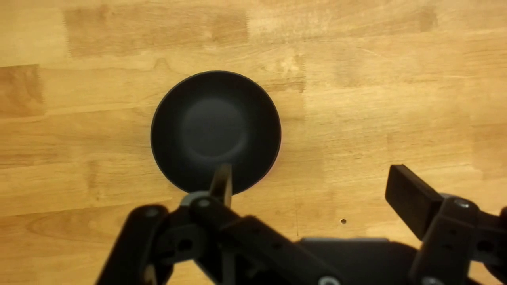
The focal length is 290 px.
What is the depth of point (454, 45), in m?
0.454
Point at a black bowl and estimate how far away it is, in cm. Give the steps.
Pixel: (216, 128)
Edge pixels: (150, 130), (281, 134)
Apparent size = sqrt((281 - 150)**2 + (134 - 130)**2) = 131 px
Real size ~ 18.8 cm
Depth = focal length * real size / apparent size = 290 * 18.8 / 131 = 41.6 cm
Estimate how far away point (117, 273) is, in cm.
8.0
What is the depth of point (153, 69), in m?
0.444
